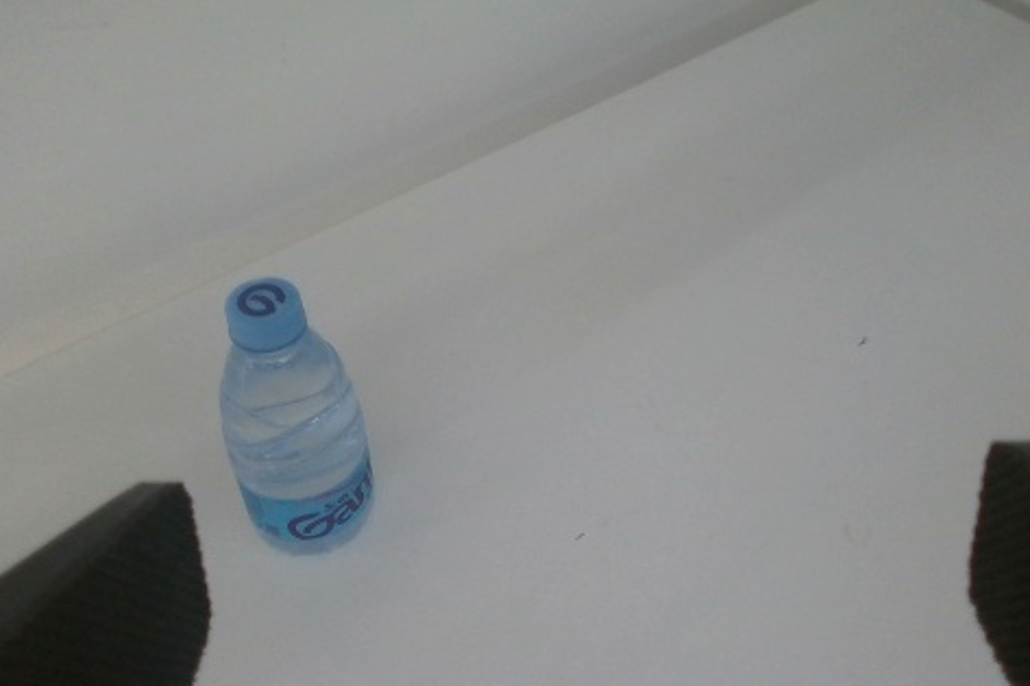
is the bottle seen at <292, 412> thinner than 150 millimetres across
Yes
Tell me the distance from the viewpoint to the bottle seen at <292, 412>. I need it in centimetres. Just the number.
44.2
